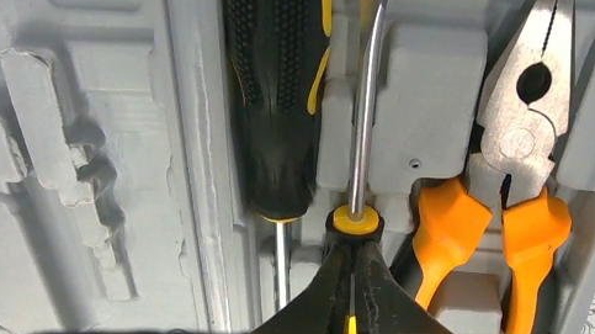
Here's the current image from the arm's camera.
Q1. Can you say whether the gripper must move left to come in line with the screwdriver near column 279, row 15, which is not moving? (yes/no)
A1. Yes.

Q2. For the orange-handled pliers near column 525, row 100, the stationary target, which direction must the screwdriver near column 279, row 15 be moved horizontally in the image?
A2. right

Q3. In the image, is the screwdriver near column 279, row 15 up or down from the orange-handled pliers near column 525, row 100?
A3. up

